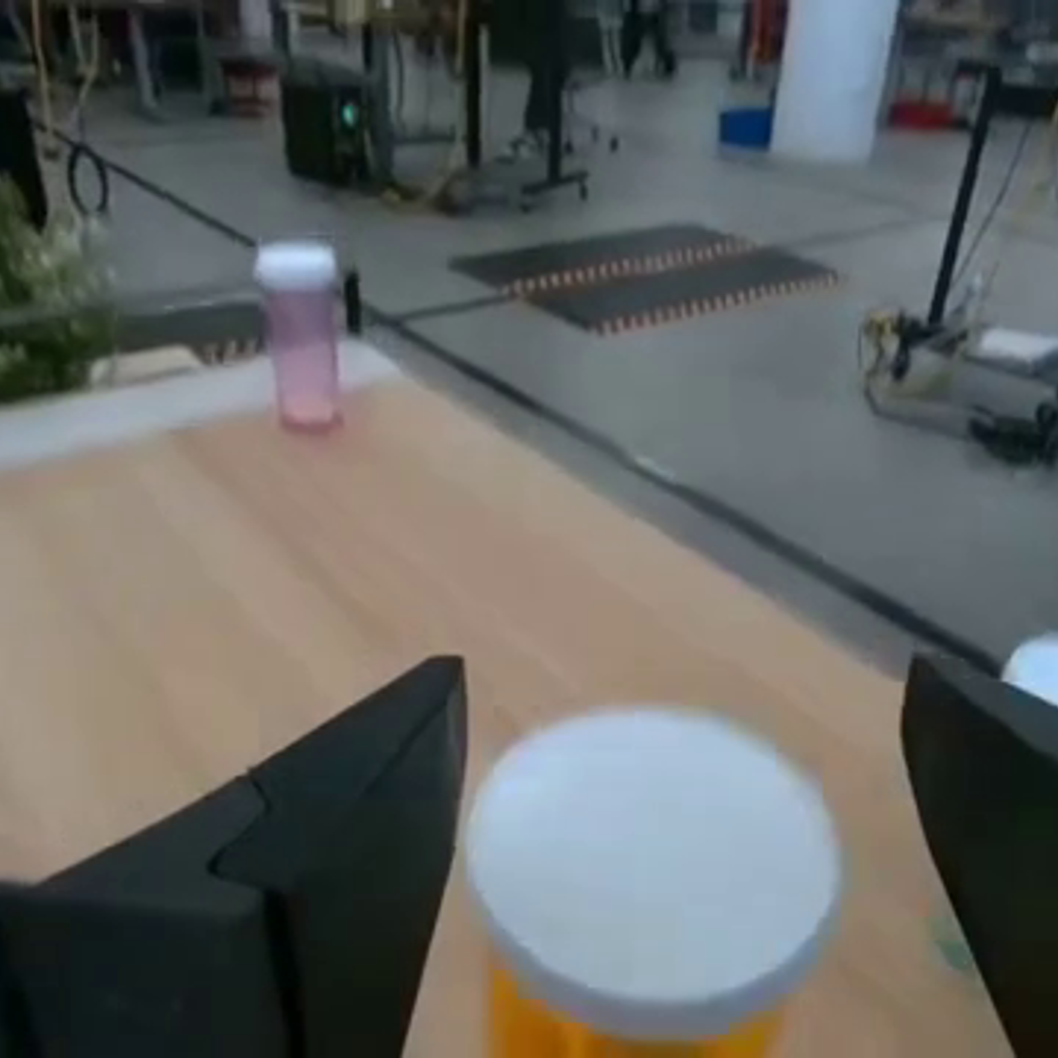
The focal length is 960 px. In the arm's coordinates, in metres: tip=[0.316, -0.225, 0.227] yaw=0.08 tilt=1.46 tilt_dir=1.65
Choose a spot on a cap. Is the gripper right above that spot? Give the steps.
Cap: at (650, 839)
Where the gripper would land: (677, 788)
Error right in the picture: about -0.003 m
Error up in the picture: about -0.008 m
Picture right, in the arm's axes = (cos(yaw), sin(yaw)) = (cos(0.08), sin(0.08)) = (0.997, 0.080)
Picture up, in the arm's axes = (-sin(yaw), cos(yaw)) = (-0.080, 0.997)
Move = error right * picture right + error up * picture up = -0.003 * (0.997, 0.080) + (-0.008) * (-0.080, 0.997) = (-0.002, -0.008) m
Target = tip + move = (0.316, -0.225) + (-0.002, -0.008) = (0.314, -0.233) m
Distance to move = sqrt((-0.002)^2 + (-0.008)^2) = 0.008 m
Lined up (within 0.02 m)? 0.008 < 0.02, so yes
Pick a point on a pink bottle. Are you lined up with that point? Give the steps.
Pink bottle: at (298, 268)
Where the gripper would land: (677, 788)
Error right in the picture: about -0.114 m
Error up in the picture: about 0.245 m
Picture right, in the arm's axes = (cos(yaw), sin(yaw)) = (cos(0.08), sin(0.08)) = (0.997, 0.080)
Picture up, in the arm's axes = (-sin(yaw), cos(yaw)) = (-0.080, 0.997)
Move = error right * picture right + error up * picture up = -0.114 * (0.997, 0.080) + 0.245 * (-0.080, 0.997) = (-0.133, 0.235) m
Target = tip + move = (0.316, -0.225) + (-0.133, 0.235) = (0.183, 0.010) m
Distance to move = sqrt((-0.133)^2 + 0.235^2) = 0.270 m
Lined up (within 0.02 m)? 0.270 >= 0.02, so no
